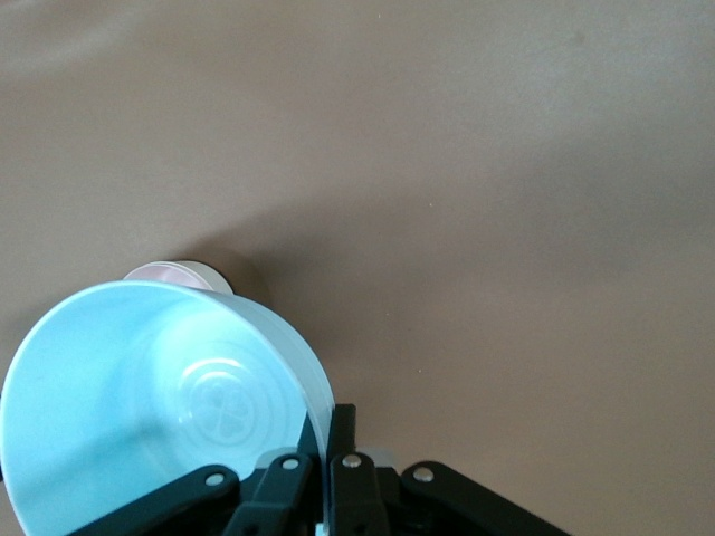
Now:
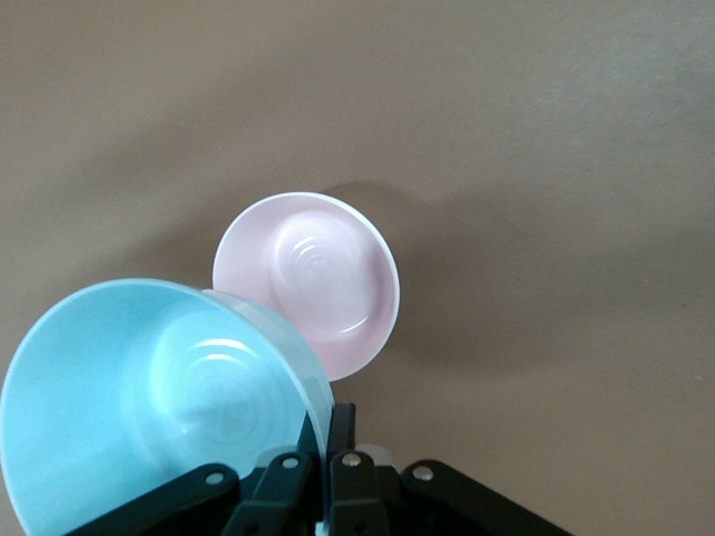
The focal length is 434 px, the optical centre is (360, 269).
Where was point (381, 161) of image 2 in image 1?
[230, 228]
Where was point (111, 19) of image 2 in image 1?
[40, 118]
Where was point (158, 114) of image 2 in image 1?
[78, 186]
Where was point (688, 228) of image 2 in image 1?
[412, 279]
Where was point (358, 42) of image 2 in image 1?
[211, 152]
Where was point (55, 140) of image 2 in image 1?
[1, 197]
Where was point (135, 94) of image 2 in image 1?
[61, 171]
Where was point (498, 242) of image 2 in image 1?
[305, 283]
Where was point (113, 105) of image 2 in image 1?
[45, 177]
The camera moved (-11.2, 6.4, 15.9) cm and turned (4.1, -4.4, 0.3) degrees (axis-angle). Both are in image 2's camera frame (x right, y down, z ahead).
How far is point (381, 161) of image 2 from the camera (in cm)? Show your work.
In image 1: (230, 228)
Lens distortion: small
Without the rotation = (230, 228) rotated by (-4.1, 4.4, -0.3) degrees = (266, 260)
Shift in x = 266 - 381 = -115 px
Pixels from centre = 266 - 360 = -94 px
Depth = (focal length × move right - pixels from centre × move ahead) / shift = (434 × (-11.2) - (-94) × 15.9) / (-115) = (-4860.8 - (-1494.6)) / (-115) = -3366.2 / (-115) = 29.3 cm
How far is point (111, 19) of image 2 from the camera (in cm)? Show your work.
In image 1: (40, 118)
Lens distortion: small
Without the rotation = (40, 118) rotated by (-4.1, 4.4, -0.3) degrees = (94, 160)
Shift in y = 160 - 19 = 141 px
Pixels from centre = 160 - 269 = -109 px
Depth = (focal length × move down - pixels from centre × move ahead) / shift = (434 × 6.4 - (-109) × 15.9) / 141 = (2777.6 - (-1733.1)) / 141 = 4510.7 / 141 = 32.0 cm
